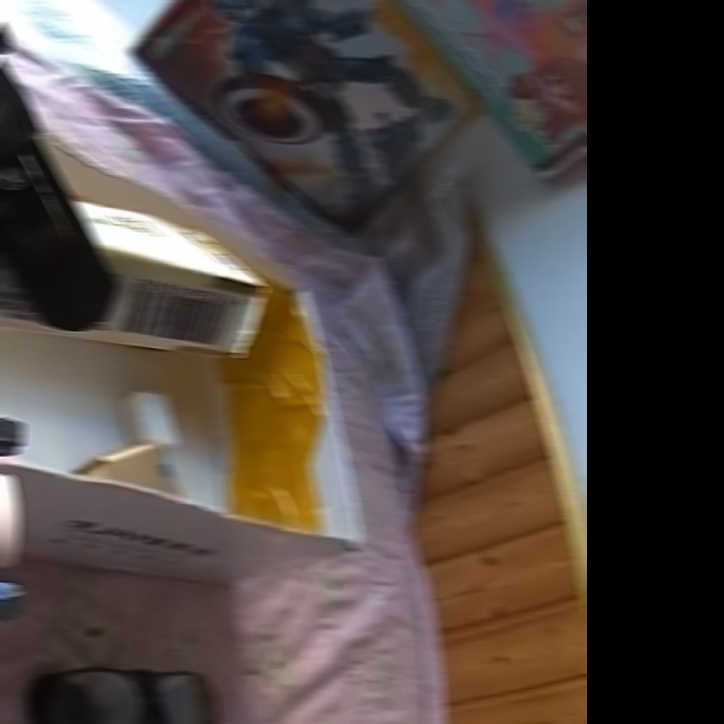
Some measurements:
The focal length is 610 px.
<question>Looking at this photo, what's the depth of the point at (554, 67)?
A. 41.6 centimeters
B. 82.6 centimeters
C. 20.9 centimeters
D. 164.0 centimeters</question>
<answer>B.</answer>
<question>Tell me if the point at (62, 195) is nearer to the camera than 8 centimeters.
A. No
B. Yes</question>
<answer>A.</answer>
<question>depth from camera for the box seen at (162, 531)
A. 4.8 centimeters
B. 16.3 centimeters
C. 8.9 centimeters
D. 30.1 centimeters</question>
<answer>D.</answer>
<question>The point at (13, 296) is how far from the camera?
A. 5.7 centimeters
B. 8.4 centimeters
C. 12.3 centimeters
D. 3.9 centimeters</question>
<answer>C.</answer>
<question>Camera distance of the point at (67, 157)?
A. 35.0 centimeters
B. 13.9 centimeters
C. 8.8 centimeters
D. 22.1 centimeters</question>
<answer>A.</answer>
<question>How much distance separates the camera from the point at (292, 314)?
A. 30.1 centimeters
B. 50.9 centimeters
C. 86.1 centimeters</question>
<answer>B.</answer>
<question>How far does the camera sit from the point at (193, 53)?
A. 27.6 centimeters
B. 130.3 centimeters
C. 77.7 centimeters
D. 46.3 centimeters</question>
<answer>C.</answer>
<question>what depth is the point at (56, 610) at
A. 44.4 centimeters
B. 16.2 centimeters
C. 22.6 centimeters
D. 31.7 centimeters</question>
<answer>D.</answer>
